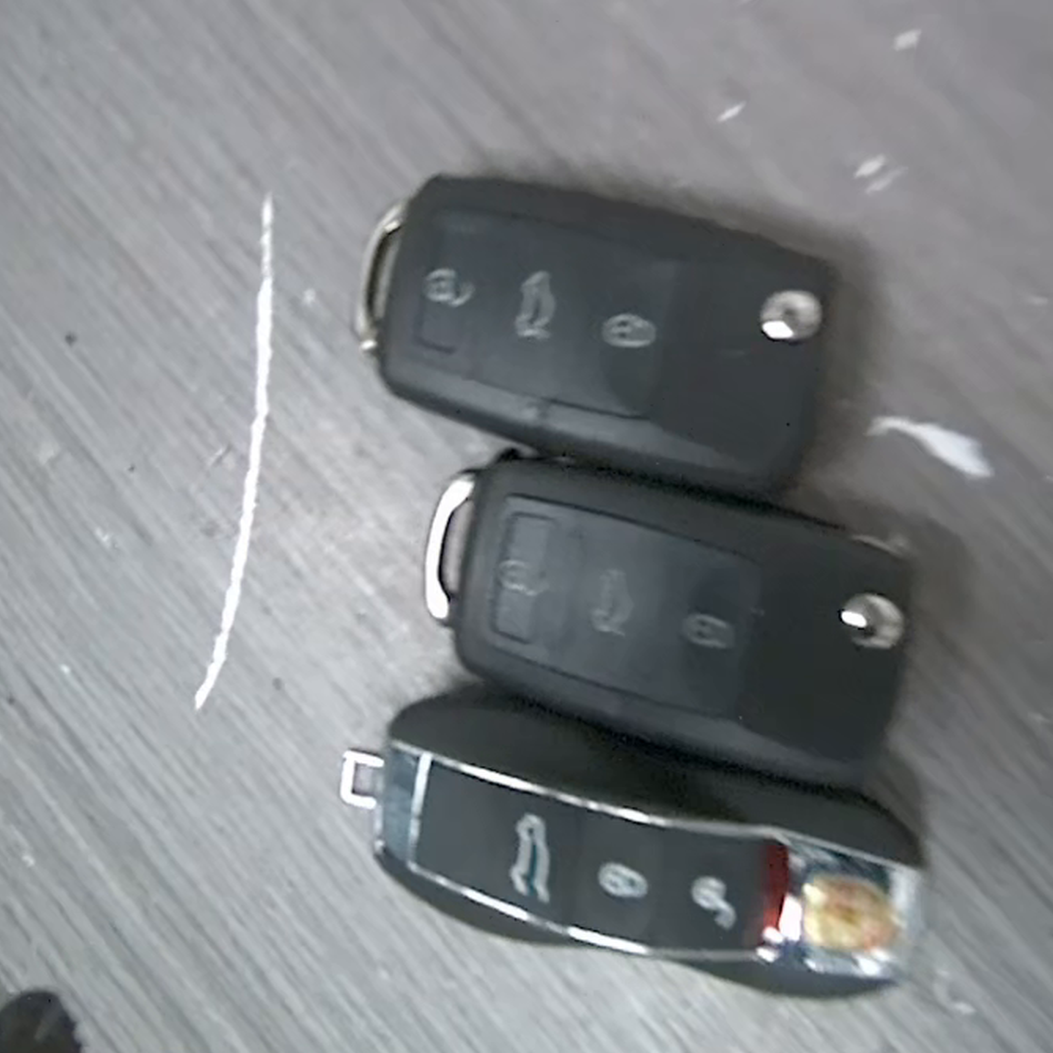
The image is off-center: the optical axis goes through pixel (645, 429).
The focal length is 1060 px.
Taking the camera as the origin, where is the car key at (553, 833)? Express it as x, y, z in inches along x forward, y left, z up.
(5.5, 0.3, -1.9)
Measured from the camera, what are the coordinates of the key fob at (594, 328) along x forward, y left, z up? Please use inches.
(5.6, 0.1, 0.5)
